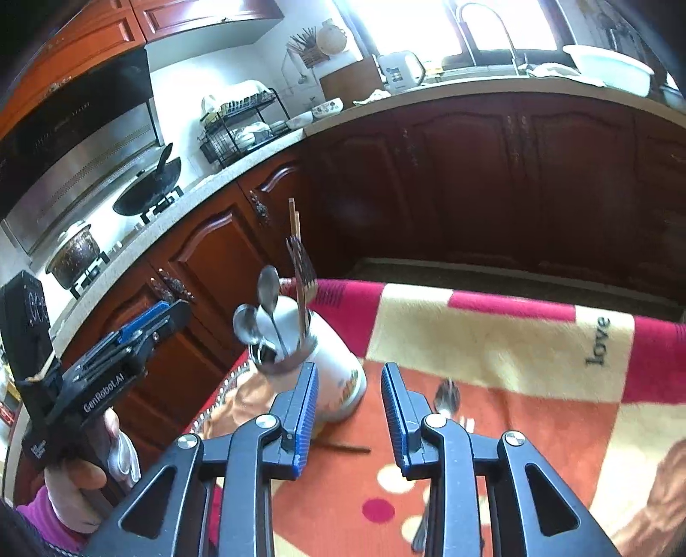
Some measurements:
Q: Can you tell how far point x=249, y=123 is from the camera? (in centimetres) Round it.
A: ~124 centimetres
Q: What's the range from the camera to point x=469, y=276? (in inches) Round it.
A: ~41 inches
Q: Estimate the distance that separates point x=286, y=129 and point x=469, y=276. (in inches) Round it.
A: ~48 inches
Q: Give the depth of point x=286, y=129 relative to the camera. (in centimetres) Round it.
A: ~121 centimetres
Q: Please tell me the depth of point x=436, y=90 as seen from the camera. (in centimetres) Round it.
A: ~56 centimetres
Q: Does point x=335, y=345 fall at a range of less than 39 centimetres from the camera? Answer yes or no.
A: yes
